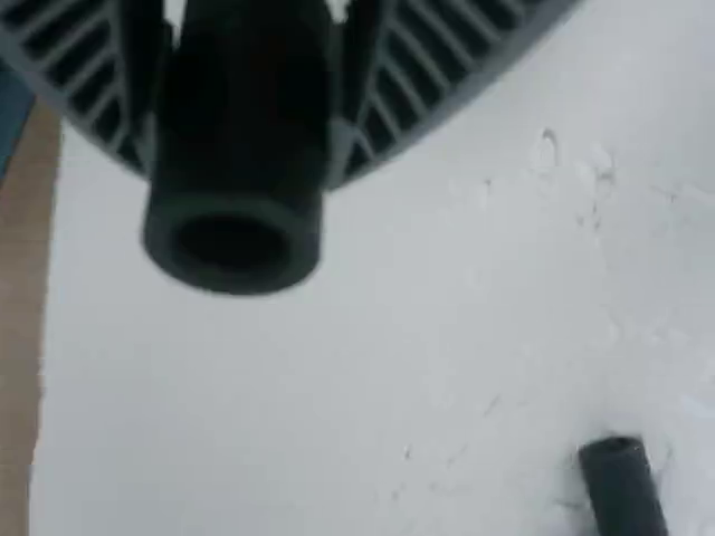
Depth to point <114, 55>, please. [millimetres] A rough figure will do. 70
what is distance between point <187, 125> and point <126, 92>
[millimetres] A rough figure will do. 10
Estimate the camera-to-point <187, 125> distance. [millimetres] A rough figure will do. 75
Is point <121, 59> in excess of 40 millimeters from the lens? yep
